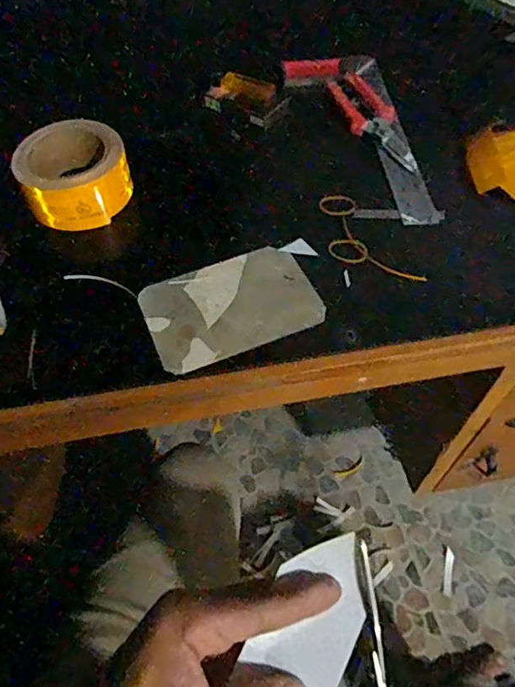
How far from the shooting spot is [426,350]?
455 millimetres

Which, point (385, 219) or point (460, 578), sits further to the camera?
point (460, 578)

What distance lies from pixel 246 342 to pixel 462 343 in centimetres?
18.2

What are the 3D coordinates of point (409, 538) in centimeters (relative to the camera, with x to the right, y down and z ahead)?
(30.0, 38.4, 108.5)

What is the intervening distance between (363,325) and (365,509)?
0.755 m

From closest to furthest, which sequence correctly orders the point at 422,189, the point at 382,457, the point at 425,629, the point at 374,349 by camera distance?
1. the point at 374,349
2. the point at 422,189
3. the point at 425,629
4. the point at 382,457

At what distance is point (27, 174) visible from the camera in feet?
1.616

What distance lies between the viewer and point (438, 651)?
3.240 feet

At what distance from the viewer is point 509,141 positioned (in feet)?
1.766

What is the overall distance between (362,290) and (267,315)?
0.091m

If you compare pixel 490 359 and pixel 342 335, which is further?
pixel 490 359

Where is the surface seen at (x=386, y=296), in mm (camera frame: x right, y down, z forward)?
(115, -43, 476)

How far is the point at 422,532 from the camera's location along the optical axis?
109.0 cm

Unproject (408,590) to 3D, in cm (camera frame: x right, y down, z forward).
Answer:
(28.5, 46.5, 104.3)

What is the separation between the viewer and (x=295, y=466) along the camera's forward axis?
3.826ft

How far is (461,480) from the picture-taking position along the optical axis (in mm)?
777

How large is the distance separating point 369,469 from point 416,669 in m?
0.356

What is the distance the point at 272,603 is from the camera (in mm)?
272

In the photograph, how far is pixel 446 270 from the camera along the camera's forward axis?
49.3 cm

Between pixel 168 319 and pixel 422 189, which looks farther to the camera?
pixel 422 189

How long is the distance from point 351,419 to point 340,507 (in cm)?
19.6

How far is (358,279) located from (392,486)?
2.521 feet

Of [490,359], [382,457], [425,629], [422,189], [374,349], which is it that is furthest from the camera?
[382,457]
